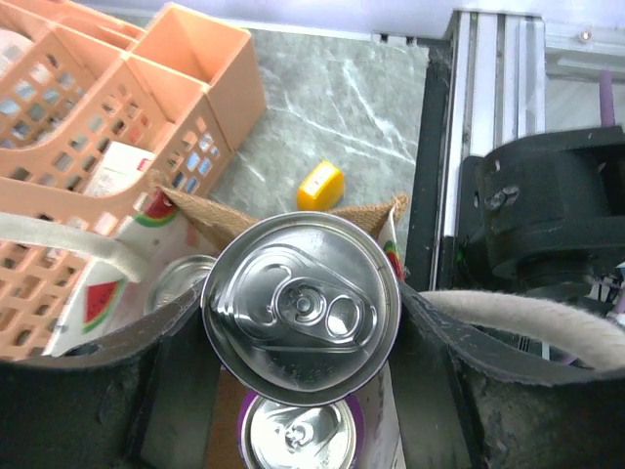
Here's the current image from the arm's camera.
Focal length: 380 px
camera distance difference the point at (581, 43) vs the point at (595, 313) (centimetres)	10.4
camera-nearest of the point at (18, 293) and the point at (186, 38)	point at (18, 293)
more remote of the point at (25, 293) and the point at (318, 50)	point at (318, 50)
